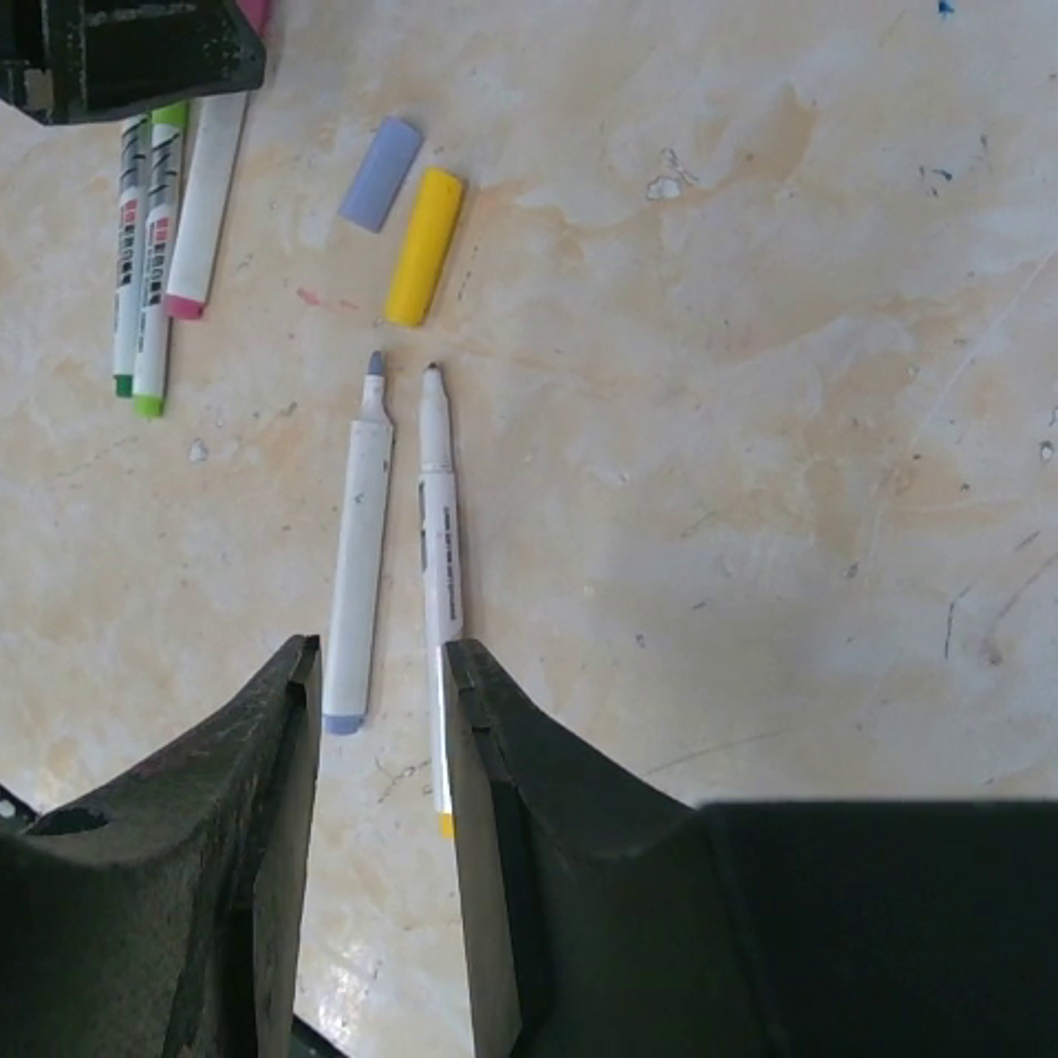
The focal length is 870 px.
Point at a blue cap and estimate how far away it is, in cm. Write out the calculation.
Location: (395, 144)
Endpoints: (357, 223), (407, 124)
Apparent size = sqrt((407 - 357)^2 + (223 - 124)^2) = 111 px
True size: about 3.0 cm
Depth = focal length * true size / apparent size = 870 * 3.0 / 111 = 23.5 cm
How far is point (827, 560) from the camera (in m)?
0.190
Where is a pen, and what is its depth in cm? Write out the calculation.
Location: (435, 417)
Endpoints: (433, 364), (451, 836)
Apparent size = sqrt((451 - 433)^2 + (836 - 364)^2) = 472 px
True size: about 13.1 cm
Depth = focal length * true size / apparent size = 870 * 13.1 / 472 = 24.1 cm
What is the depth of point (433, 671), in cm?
23.6
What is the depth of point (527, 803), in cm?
7.9
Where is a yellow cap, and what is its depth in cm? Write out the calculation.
Location: (439, 197)
Endpoints: (401, 325), (447, 173)
Apparent size = sqrt((447 - 401)^2 + (325 - 173)^2) = 159 px
True size: about 4.2 cm
Depth = focal length * true size / apparent size = 870 * 4.2 / 159 = 23.0 cm
